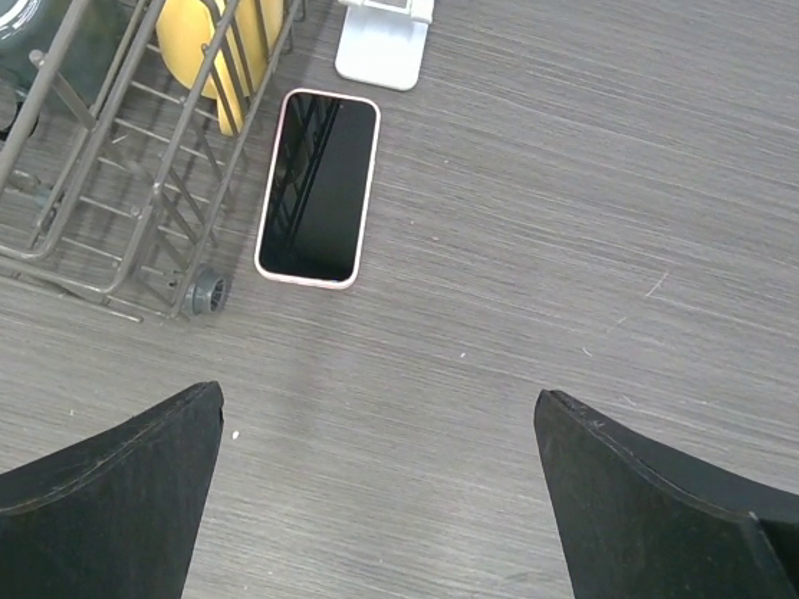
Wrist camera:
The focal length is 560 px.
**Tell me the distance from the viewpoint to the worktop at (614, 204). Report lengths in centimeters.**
44.7 cm

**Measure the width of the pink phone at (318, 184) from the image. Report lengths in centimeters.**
7.5 cm

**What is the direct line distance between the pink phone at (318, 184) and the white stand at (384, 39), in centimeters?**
13.5 cm

